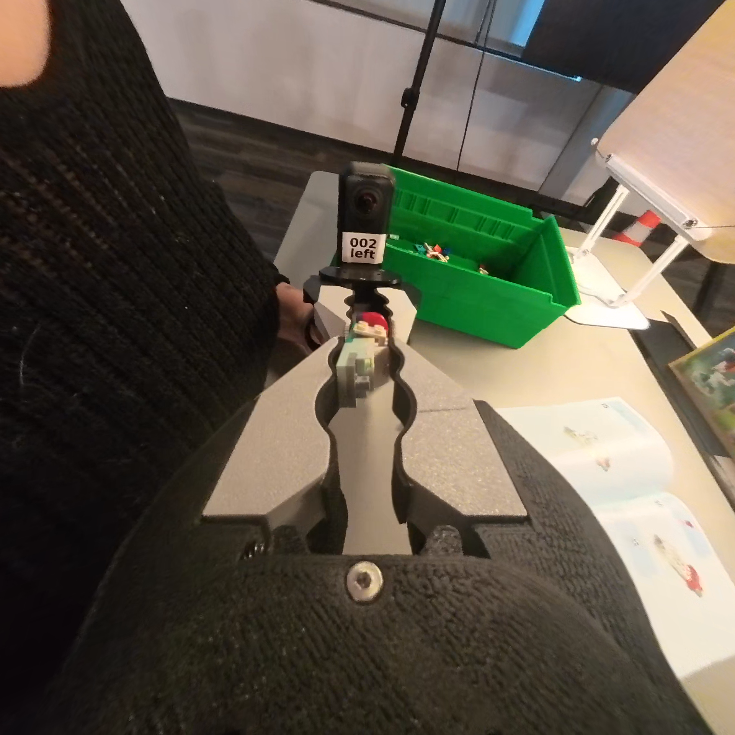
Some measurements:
distance from camera to the white stand located at (605, 306)? Report lengths in cm. Reply in plain English. 53.4 cm from the camera.
distance from camera to the surface at (182, 365)? Report lengths in cm. Reply in plain English. 15.2 cm from the camera.
distance from camera to the green bin located at (477, 294)? Report lengths in cm. Reply in plain English. 37.0 cm from the camera.
distance from camera to the lego box located at (708, 378)? Report lengths in cm. Reply in plain English. 42.3 cm from the camera.
distance from camera to the grey table located at (557, 365)? Report lengths in cm. Reply in plain English. 43.1 cm from the camera.
distance from camera to the surface at (413, 20)? Report lengths in cm. Reply in plain English. 195.8 cm from the camera.
Now find how far the surface at (236, 400) is from the white stand located at (605, 306). Report lengths in cm. Reply in plain English. About 61.3 cm apart.
